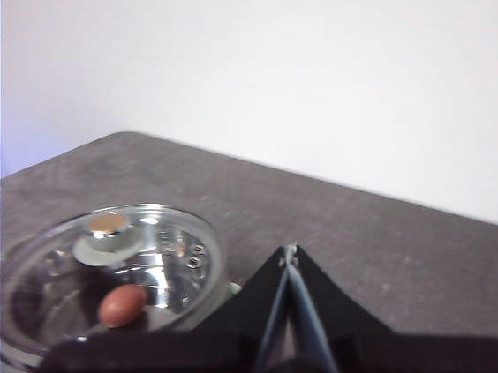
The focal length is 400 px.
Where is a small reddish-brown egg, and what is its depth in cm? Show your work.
Position in the image: (122, 304)
Edges: (110, 291), (134, 319)
Apparent span = √((134 - 110)² + (319 - 291)²) = 37 px
Real span ≈ 4.3 cm
Distance = focal length × real span / apparent span = 400 × 4.3 / 37 = 46.5 cm
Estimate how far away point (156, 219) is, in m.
0.507
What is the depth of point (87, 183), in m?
0.854
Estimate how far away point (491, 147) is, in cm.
72.3
